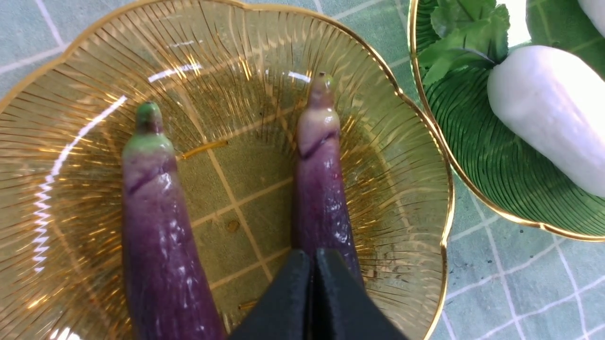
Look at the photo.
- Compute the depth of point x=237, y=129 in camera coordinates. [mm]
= 250
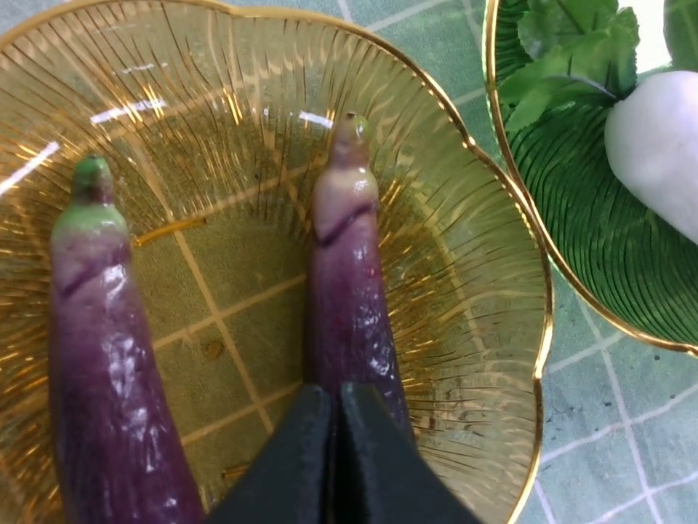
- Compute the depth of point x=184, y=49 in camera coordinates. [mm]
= 211
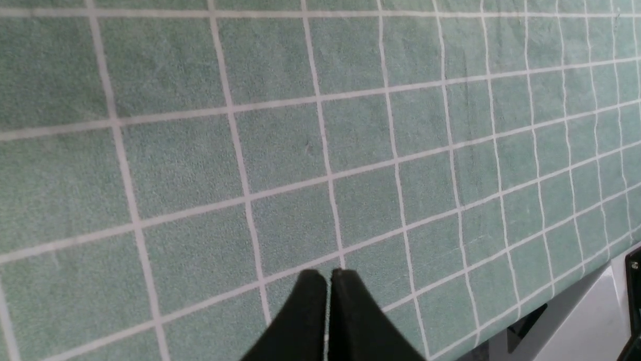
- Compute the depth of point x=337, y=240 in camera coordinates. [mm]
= 243
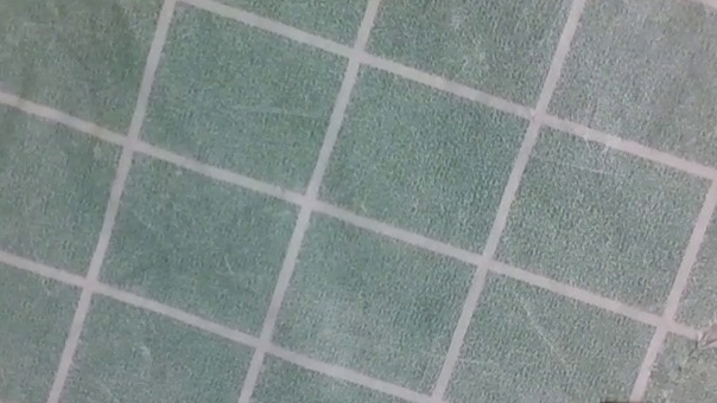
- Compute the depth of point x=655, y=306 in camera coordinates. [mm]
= 283
